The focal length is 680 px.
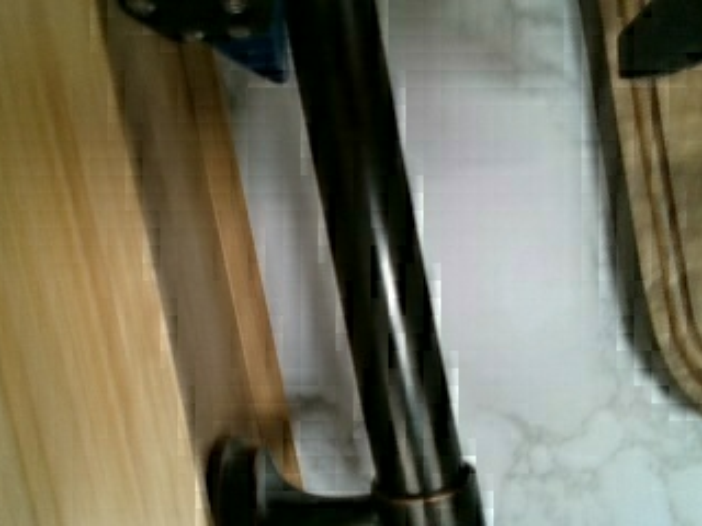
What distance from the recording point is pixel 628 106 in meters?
0.226

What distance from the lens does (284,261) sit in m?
0.241

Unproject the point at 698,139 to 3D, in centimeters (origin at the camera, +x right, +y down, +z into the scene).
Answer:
(11.3, -4.1, 22.7)

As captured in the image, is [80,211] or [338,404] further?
[338,404]

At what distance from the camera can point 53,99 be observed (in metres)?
0.112

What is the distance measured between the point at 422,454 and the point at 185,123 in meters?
0.106

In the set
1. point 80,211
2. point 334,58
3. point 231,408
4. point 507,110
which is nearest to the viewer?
point 80,211

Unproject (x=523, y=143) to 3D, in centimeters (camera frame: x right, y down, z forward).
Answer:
(6.0, -4.2, 24.1)

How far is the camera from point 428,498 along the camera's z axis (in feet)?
0.515

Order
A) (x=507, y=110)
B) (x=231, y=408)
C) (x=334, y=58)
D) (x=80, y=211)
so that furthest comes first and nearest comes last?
(x=507, y=110)
(x=231, y=408)
(x=334, y=58)
(x=80, y=211)

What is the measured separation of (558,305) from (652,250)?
1.43 inches

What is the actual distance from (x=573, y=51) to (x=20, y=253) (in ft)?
0.644

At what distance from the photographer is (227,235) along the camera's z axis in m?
0.212

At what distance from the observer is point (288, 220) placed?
0.241 meters

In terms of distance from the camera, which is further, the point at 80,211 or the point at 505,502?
the point at 505,502

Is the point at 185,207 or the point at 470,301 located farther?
the point at 470,301

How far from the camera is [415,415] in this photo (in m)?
0.157

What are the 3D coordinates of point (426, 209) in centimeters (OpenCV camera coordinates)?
(2.7, -1.9, 24.3)

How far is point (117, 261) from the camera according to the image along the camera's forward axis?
11.4 cm

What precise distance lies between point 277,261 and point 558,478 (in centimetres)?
12.9

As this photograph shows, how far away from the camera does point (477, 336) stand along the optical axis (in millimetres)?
247

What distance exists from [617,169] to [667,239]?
2.9 centimetres

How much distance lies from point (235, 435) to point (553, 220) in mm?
137
